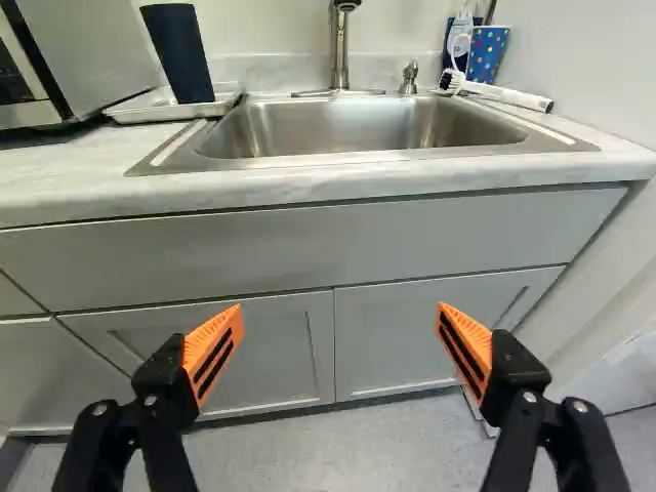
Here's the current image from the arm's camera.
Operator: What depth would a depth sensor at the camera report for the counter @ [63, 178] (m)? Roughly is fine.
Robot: approx. 0.30 m
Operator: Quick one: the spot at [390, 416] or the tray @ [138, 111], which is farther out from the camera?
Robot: the spot at [390, 416]
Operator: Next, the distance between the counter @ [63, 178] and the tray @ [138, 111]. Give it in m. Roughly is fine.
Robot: approx. 0.23 m
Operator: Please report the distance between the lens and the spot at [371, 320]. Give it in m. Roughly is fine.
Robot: approx. 0.54 m
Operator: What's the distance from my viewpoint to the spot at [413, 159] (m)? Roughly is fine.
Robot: approx. 0.32 m
